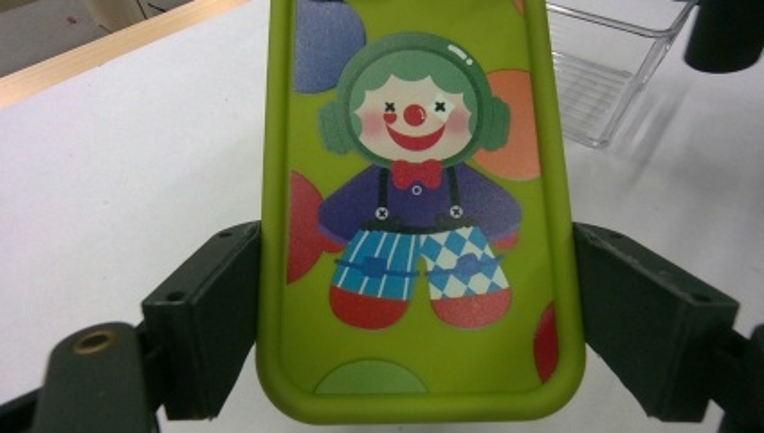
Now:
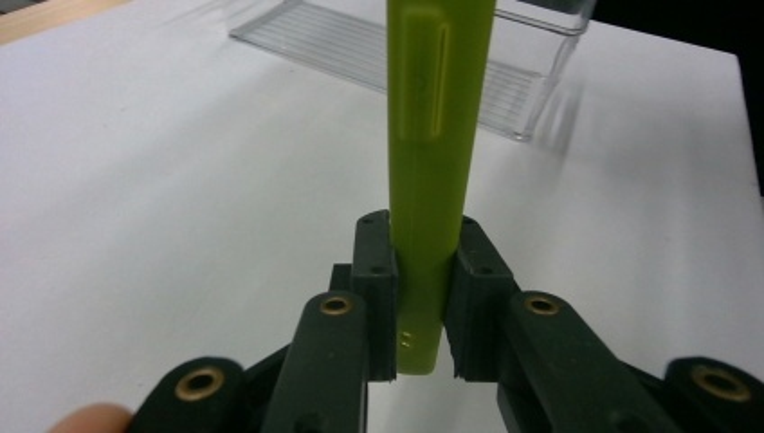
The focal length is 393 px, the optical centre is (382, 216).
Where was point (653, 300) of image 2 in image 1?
hidden
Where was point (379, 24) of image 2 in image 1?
hidden
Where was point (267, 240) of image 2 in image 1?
hidden
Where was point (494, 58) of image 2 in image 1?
[585, 58]
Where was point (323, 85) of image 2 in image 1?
hidden
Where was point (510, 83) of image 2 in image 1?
[596, 85]
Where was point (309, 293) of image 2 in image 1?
hidden
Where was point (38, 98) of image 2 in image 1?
[167, 87]
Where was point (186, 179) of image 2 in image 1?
hidden
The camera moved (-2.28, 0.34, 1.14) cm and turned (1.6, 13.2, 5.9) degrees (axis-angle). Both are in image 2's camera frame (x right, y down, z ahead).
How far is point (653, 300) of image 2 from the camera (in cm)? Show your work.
In image 1: hidden, so can't triangulate
Estimated depth: about 19.7 cm
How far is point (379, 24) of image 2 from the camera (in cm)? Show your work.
In image 1: hidden, so can't triangulate
Estimated depth: about 35.2 cm
